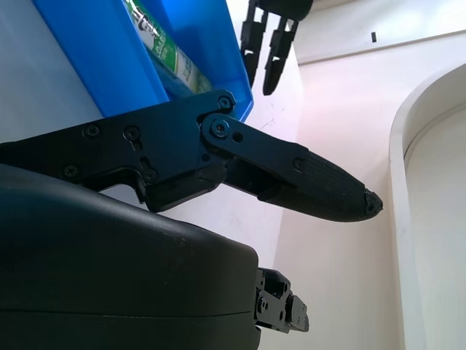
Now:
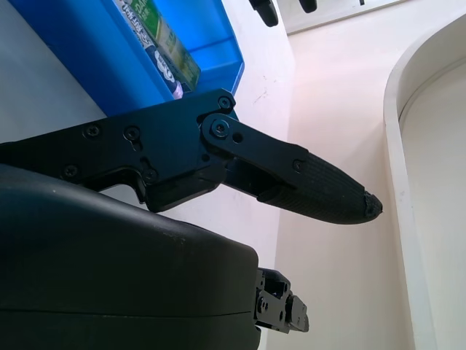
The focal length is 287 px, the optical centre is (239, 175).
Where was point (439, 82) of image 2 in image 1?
[446, 122]
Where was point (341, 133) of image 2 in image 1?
[345, 164]
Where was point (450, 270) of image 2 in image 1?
[451, 317]
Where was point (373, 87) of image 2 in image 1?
[380, 122]
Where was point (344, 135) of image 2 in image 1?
[349, 167]
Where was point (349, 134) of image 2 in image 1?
[353, 166]
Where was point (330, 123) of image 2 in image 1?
[335, 154]
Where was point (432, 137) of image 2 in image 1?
[437, 176]
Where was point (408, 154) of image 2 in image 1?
[412, 192]
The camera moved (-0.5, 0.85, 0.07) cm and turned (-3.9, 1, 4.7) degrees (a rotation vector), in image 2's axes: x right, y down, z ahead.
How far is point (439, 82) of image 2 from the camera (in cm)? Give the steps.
In image 1: (446, 122)
Lens distortion: small
Corrected for the turn = (446, 122) rotated by (3.9, -1, -4.7) degrees = (436, 86)
Shift in y = 86 - 82 = 4 px, too small to triangulate
Depth ≈ 63.3 cm
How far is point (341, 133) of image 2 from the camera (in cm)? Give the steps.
In image 1: (345, 164)
Lens distortion: small
Corrected for the turn = (345, 164) rotated by (3.9, -1, -4.7) degrees = (338, 136)
Shift in x = 338 - 341 = -3 px, too small to triangulate
Depth ≈ 68.9 cm
